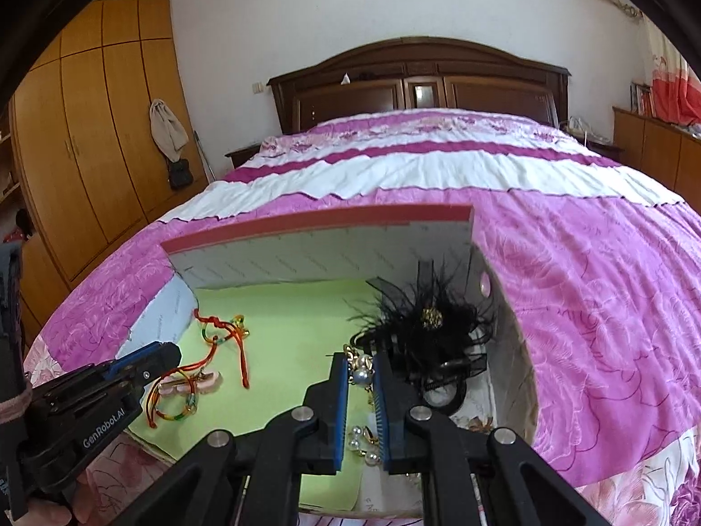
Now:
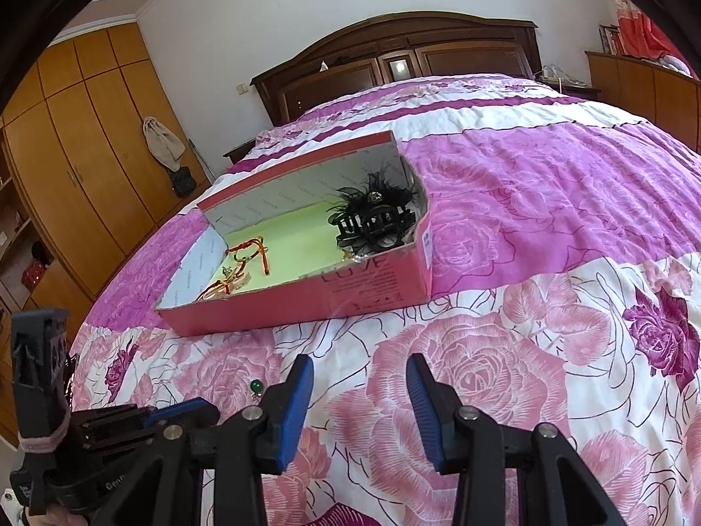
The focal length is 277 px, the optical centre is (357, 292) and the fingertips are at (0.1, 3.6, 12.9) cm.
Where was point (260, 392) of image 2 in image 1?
out of view
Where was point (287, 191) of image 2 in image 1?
[288, 256]
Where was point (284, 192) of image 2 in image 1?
[282, 256]
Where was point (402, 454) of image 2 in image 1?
out of view
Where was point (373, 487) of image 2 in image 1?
out of view
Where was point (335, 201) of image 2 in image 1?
[358, 286]
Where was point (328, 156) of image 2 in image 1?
[363, 222]
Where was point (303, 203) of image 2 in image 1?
[308, 276]
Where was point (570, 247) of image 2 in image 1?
[653, 426]
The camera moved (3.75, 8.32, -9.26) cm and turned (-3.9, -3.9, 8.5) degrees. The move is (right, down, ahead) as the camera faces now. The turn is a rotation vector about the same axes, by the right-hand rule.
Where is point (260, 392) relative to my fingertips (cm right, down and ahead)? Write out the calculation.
Same point in image 1: out of view, so can't triangulate
Depth ≈ 18.0 cm
Right of the camera ≈ -6.9 cm
Down from the camera ≈ 7.2 cm
From the fingertips = (right, down, depth) - fingertips = (-6.9, 7.2, 18.0) - (0.1, 3.6, 12.9) = (-7.0, 3.6, 5.1) cm
Between the fingers? no
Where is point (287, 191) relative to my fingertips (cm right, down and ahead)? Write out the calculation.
Same point in image 1: (288, 256)
Lens distortion: too large to triangulate
Depth ≈ 30.0 cm
Right of the camera ≈ -8.1 cm
Down from the camera ≈ -11.8 cm
From the fingertips = (right, down, depth) - fingertips = (-8.1, -11.8, 30.0) - (0.1, 3.6, 12.9) = (-8.2, -15.4, 17.1) cm
Between the fingers? no
